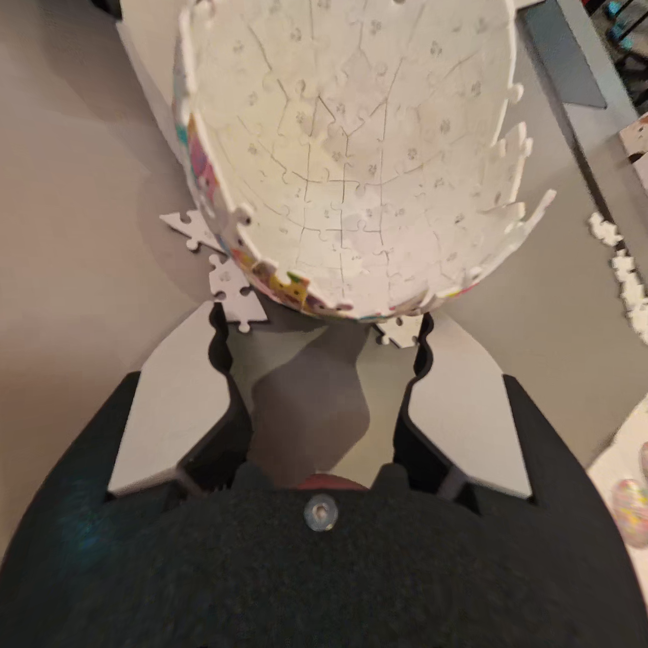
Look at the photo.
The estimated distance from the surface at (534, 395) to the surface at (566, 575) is 0.193 metres.
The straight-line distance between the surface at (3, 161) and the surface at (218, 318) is 0.137 metres.
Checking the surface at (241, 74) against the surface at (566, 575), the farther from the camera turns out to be the surface at (241, 74).
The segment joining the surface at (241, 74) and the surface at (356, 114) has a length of 0.058 metres.
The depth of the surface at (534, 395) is 0.200 metres.
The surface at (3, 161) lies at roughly 0.133 metres from the camera.
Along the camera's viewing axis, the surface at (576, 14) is 0.380 metres out.
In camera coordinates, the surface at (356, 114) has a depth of 0.134 metres.
